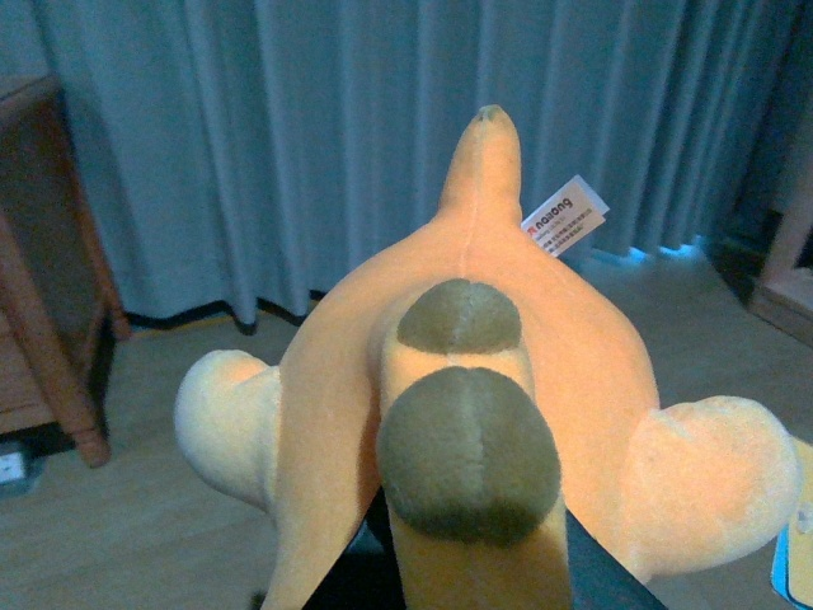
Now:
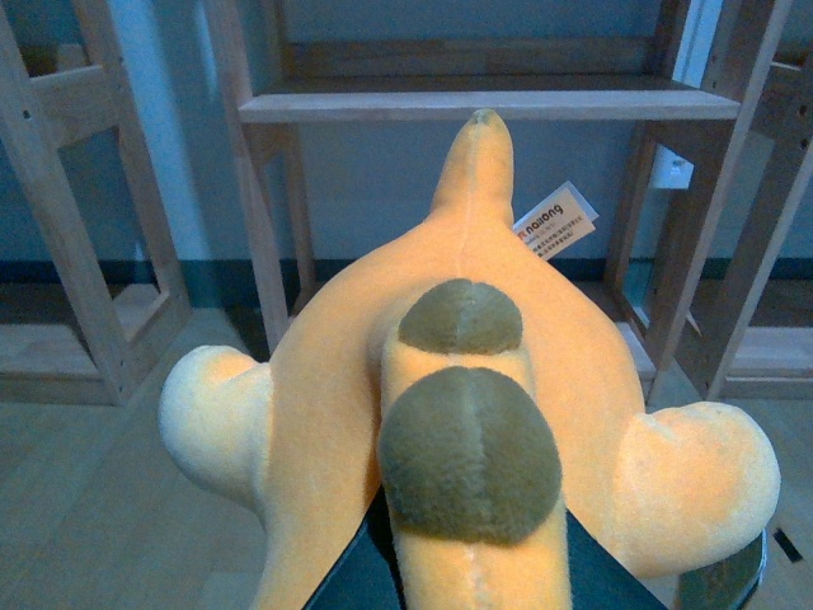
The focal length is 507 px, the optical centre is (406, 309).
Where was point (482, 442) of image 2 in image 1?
on the gripper
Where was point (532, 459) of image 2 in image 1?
on the gripper
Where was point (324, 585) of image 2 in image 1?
on the gripper
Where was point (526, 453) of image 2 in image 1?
on the gripper
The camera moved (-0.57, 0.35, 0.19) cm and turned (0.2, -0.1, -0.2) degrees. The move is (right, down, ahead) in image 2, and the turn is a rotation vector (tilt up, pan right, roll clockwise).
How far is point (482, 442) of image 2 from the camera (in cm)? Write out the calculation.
Match in image 1: it moves with the camera, so can't triangulate
Estimated depth ≈ 6.2 cm
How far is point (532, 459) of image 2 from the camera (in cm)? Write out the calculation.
Match in image 1: it moves with the camera, so can't triangulate
Estimated depth ≈ 6.2 cm
